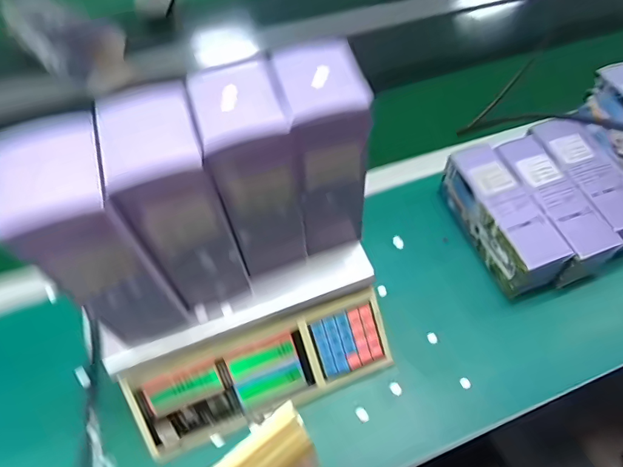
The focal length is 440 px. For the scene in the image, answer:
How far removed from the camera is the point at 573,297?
547 millimetres

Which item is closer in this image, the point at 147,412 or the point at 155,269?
the point at 155,269

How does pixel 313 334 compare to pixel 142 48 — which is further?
pixel 142 48

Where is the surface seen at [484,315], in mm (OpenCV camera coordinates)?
(228, 108, 560)

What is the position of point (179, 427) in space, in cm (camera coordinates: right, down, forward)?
(-13.4, 19.9, 46.3)

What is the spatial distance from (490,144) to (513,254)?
0.171 meters

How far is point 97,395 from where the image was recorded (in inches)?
20.35

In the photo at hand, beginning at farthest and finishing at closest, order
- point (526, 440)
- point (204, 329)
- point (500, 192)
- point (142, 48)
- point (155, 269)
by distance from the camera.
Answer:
point (526, 440), point (142, 48), point (500, 192), point (204, 329), point (155, 269)

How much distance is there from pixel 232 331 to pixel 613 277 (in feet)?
1.640

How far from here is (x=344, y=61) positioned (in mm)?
359

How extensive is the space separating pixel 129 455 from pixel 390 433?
29.3cm

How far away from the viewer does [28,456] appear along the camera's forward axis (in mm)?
573

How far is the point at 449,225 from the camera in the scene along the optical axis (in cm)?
60.8

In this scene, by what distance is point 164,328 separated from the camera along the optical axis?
1.451 ft

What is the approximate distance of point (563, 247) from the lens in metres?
0.494

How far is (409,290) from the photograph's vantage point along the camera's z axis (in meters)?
0.571

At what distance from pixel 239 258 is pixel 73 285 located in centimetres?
15.4

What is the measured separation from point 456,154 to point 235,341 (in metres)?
0.375

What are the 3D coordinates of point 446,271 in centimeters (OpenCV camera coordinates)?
(18.5, 5.2, 58.6)

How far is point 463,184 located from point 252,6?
76.3 cm

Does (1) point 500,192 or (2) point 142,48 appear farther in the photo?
(2) point 142,48

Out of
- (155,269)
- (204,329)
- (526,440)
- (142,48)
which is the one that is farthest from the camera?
(526,440)

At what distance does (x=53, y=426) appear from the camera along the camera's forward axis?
0.609 meters
